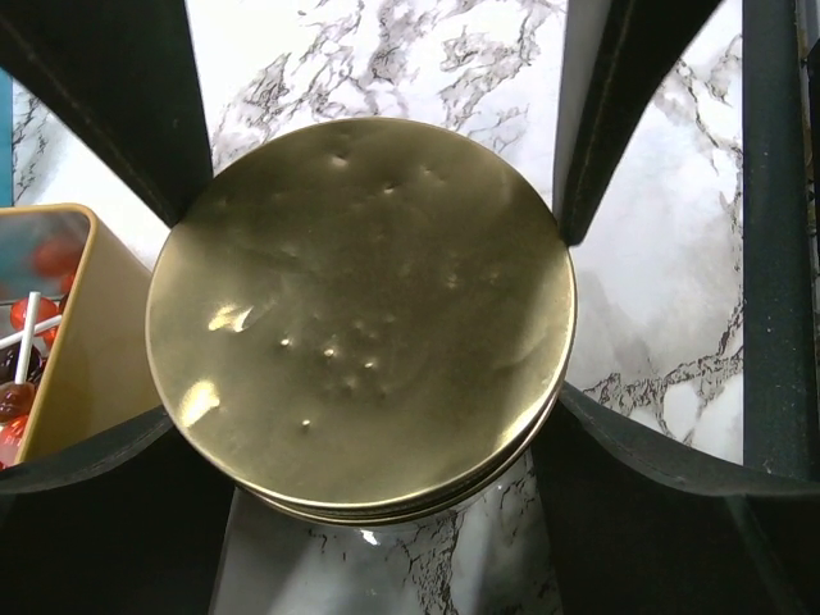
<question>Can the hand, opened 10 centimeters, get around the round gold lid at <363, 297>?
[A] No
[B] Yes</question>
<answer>[B]</answer>
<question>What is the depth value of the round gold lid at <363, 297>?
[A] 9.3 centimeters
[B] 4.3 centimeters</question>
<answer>[A]</answer>
